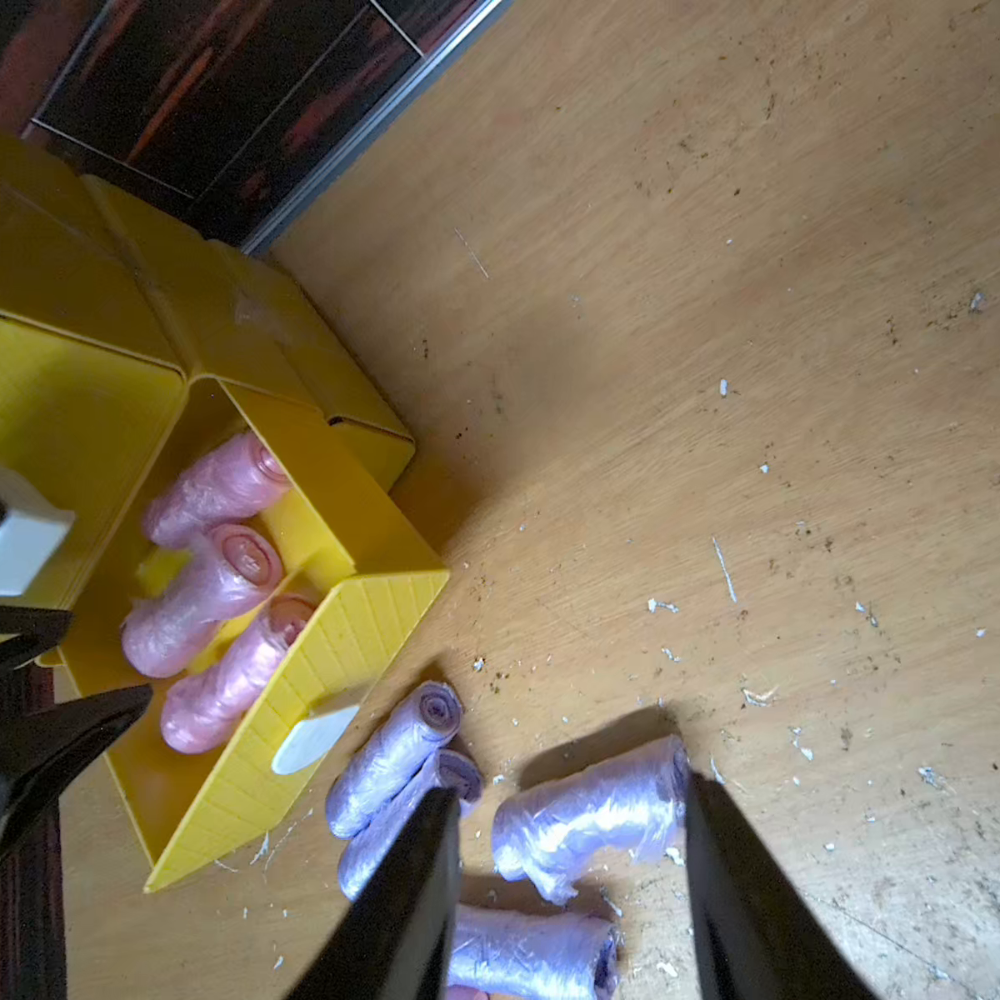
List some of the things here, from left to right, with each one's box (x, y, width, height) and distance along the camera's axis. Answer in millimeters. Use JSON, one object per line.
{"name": "pink plastic bag roll", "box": [122, 525, 161, 153], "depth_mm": 284}
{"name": "pink plastic bag roll", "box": [142, 431, 150, 117], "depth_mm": 294}
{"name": "pink plastic bag roll", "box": [160, 595, 154, 159], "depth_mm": 281}
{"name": "purple plastic bag roll", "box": [326, 682, 136, 157], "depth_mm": 324}
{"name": "purple plastic bag roll", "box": [448, 904, 170, 96], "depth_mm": 269}
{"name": "purple plastic bag roll", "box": [492, 736, 197, 169], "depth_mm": 274}

